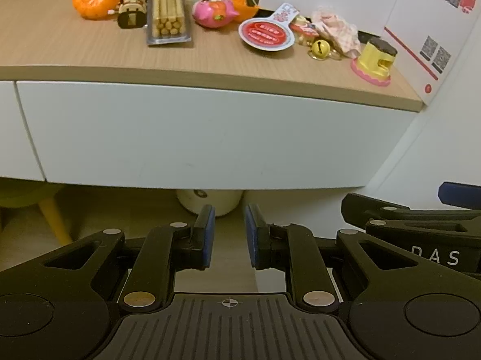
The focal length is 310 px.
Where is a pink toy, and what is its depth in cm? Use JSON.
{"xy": [213, 11], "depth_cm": 29.3}
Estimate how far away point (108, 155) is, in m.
0.30
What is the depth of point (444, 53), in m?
0.27
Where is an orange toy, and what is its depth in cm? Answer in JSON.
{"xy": [93, 7], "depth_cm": 27.8}
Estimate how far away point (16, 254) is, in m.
0.72
